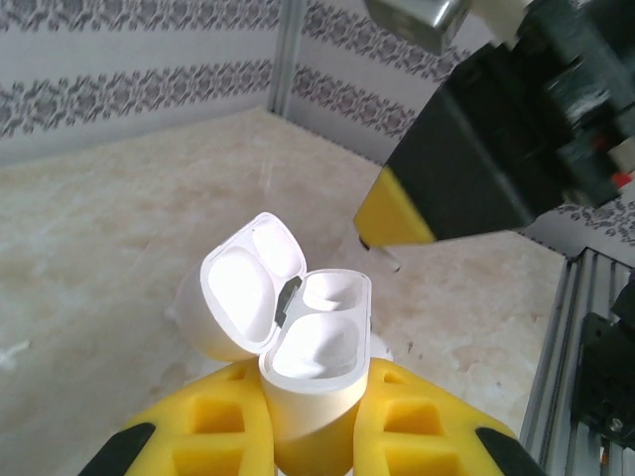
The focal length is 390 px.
camera-to-spot at (233,187) distance - 24 in.
the spot at (551,65) depth estimate - 5 in.
sensor-to-spot at (148,203) distance - 21 in.
the spot at (244,55) distance from viewpoint - 32 in.
